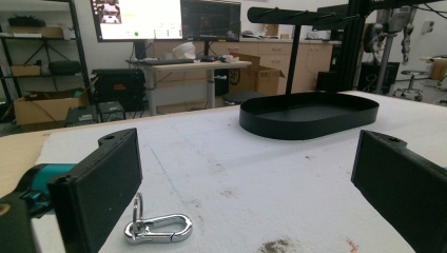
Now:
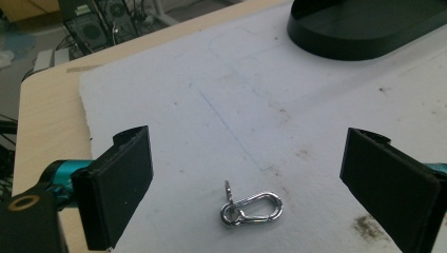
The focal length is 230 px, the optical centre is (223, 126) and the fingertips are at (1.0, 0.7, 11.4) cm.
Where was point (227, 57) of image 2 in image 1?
[184, 132]
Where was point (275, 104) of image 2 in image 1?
[213, 161]
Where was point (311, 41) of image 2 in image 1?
[255, 125]
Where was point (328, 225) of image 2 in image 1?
[235, 247]
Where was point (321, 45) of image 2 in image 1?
[261, 126]
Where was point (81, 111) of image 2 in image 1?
[36, 157]
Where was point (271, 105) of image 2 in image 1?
[210, 161]
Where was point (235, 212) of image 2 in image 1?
[141, 229]
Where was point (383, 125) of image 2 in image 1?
[304, 179]
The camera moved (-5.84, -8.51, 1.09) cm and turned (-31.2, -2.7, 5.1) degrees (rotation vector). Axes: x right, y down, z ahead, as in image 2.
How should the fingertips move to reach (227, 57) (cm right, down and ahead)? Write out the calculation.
Same point in image 1: (184, 132)
Lens distortion: small
With the camera's turn undone = (184, 132) rotated by (31.2, 2.7, -5.1) degrees = (185, -1)
Shift in y = -1 - 57 = -58 px
Pixels from centre = -1 - 126 = -127 px
Depth = (focal length * move down - pixels from centre * move ahead) / shift = (230 * (-8.51) - (-127) * 1.09) / (-58) = (-1957.3 - (-138.43)) / (-58) = -1818.87 / (-58) = 31.4 cm
Right of the camera = (x - centre x) * depth / focal length = (227 - 223) * 31.4 / 230 = 0.5 cm
Down from the camera = (y - centre y) * depth / focal length = (57 - 126) * 31.4 / 230 = -9.4 cm
Offset = (right, down, depth) - fingertips = (0.5, -9.4, 31.4) - (1.0, 0.7, 11.4) = (-0.5, -10.1, 20.0) cm
Would closing now pinch that exact spot? no
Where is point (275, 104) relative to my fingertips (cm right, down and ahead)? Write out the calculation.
Same point in image 1: (213, 161)
Lens distortion: small
With the camera's turn undone = (213, 161) rotated by (31.2, 2.7, -5.1) degrees = (221, 31)
Shift in y = 31 - 104 = -73 px
Pixels from centre = 31 - 126 = -95 px
Depth = (focal length * move down - pixels from centre * move ahead) / shift = (230 * (-8.51) - (-95) * 1.09) / (-73) = (-1957.3 - (-103.55)) / (-73) = -1853.75 / (-73) = 25.4 cm
Right of the camera = (x - centre x) * depth / focal length = (275 - 223) * 25.4 / 230 = 5.7 cm
Down from the camera = (y - centre y) * depth / focal length = (104 - 126) * 25.4 / 230 = -2.4 cm
Offset = (right, down, depth) - fingertips = (5.7, -2.4, 25.4) - (1.0, 0.7, 11.4) = (4.7, -3.1, 14.0) cm
Would closing now pinch that exact spot? no
